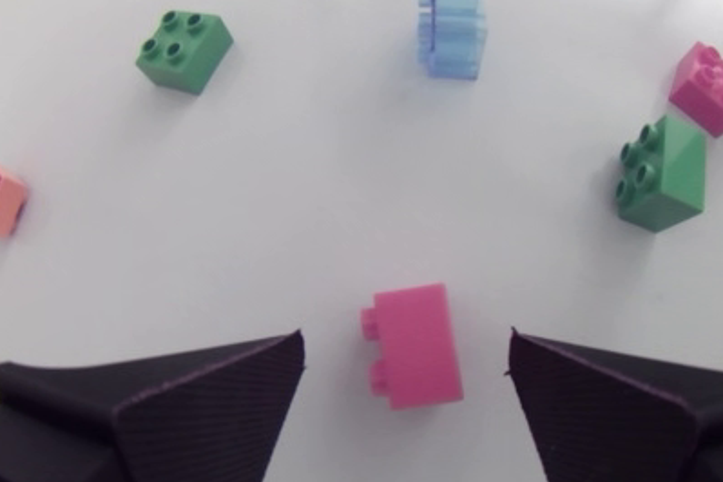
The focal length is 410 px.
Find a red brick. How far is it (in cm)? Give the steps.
Position in the image: (414, 343)
Endpoints: (400, 291), (419, 407)
Size in the image = √((419 - 400)² + (407 - 291)²) = 118 px
True size ≈ 3.1 cm
Depth = focal length × true size / size in the image = 410 × 3.1 / 118 = 10.8 cm
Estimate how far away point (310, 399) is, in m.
0.129
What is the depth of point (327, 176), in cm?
14.6
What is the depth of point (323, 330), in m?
0.134
